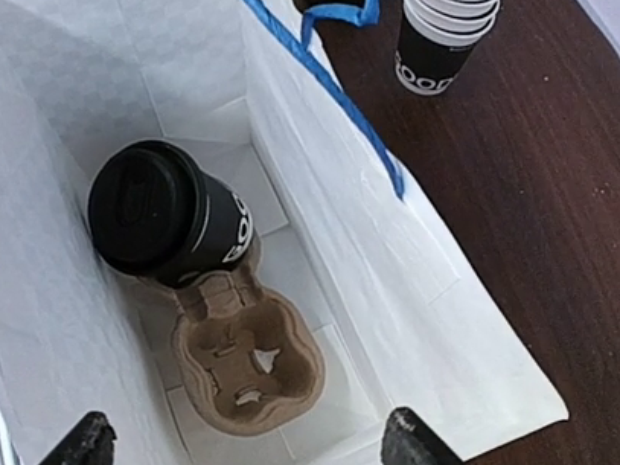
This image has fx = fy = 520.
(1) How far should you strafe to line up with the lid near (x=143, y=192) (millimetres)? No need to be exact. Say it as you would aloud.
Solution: Sixty-three millimetres to the left.
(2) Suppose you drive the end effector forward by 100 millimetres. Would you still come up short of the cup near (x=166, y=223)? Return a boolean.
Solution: True
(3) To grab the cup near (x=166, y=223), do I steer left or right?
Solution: Left.
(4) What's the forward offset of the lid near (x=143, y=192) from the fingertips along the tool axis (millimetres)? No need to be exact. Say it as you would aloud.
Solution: Two hundred twenty-four millimetres.
